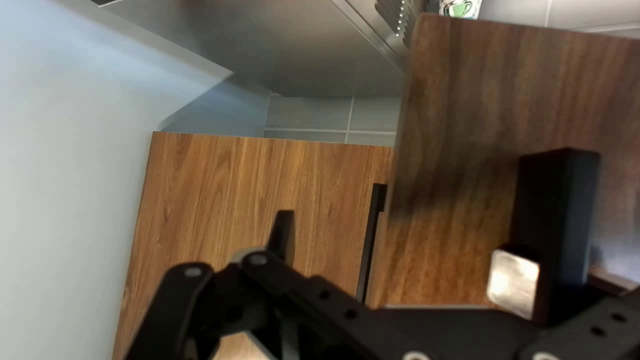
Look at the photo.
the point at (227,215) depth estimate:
62.9 cm.
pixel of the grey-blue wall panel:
(64,199)
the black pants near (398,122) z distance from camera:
Can't see any black pants.
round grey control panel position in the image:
Can't see any round grey control panel.
